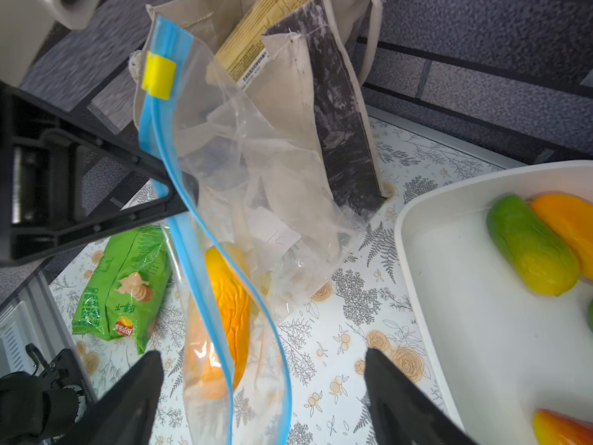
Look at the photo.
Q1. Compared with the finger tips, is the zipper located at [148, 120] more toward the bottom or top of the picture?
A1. top

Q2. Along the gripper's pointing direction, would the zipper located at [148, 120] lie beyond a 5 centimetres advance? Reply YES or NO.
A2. YES

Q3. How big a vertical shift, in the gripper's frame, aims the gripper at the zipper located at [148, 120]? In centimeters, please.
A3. 7.1 up

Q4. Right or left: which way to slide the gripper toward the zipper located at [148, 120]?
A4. left

